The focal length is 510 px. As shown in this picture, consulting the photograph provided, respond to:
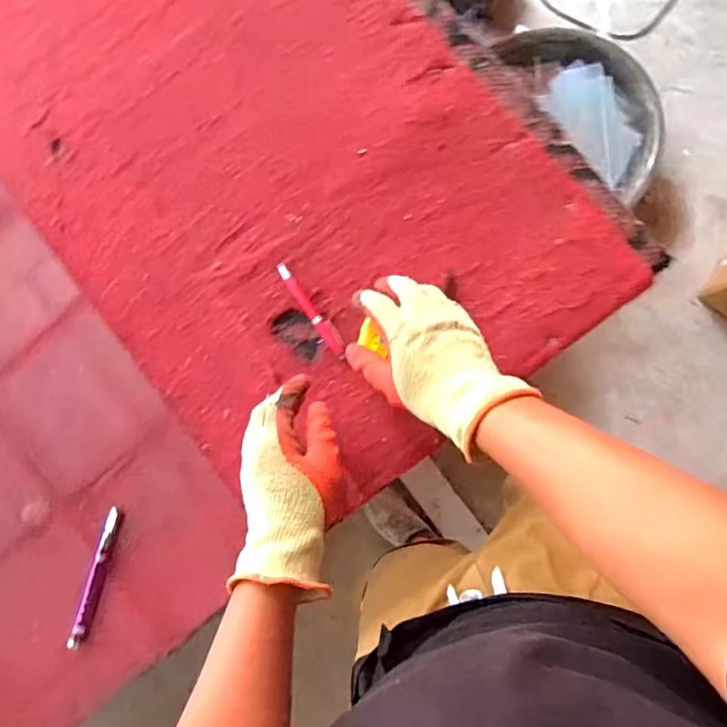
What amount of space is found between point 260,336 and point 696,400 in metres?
1.284

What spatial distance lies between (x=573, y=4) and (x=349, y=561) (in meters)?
1.708

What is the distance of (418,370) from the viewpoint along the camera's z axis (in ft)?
1.555

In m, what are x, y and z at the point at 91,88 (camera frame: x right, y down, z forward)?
(-0.361, -0.365, 0.677)

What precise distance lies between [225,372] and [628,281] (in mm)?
490

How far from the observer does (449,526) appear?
1367 mm

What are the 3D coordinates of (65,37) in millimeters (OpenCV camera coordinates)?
(-394, -432, 674)

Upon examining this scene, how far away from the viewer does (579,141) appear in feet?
4.336

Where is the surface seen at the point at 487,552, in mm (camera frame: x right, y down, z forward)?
(159, 243, 657)

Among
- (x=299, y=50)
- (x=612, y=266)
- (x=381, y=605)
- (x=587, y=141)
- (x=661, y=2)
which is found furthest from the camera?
(x=661, y=2)

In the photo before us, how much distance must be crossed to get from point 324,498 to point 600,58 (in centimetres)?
140.1

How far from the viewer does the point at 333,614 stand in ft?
3.984

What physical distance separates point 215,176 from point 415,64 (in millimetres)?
288

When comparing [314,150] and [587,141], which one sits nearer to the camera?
[314,150]

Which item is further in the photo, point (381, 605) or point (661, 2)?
point (661, 2)

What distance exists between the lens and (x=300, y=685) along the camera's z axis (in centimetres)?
112.9

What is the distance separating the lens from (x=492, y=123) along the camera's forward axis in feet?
2.035

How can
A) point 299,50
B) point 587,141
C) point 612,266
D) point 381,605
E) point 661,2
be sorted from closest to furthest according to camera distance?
point 612,266 < point 299,50 < point 381,605 < point 587,141 < point 661,2

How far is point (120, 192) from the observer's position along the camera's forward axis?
0.668 metres

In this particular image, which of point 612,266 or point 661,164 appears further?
point 661,164

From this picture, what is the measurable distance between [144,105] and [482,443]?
0.611m

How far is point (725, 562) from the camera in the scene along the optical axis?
29.1 cm

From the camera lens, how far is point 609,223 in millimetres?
601
